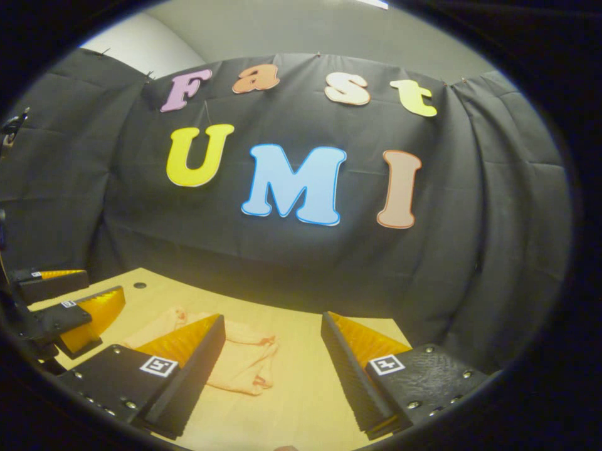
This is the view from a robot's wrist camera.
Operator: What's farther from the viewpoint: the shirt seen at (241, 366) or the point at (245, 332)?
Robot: the point at (245, 332)
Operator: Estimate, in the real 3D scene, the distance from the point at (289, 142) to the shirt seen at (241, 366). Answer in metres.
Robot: approx. 0.782 m
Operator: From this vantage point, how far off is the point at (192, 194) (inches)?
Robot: approx. 26.9 in
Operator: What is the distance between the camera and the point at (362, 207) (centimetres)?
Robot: approx. 66.6 cm
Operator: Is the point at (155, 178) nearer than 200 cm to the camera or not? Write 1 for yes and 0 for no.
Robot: 1
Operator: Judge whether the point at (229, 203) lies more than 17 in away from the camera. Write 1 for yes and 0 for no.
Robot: 1
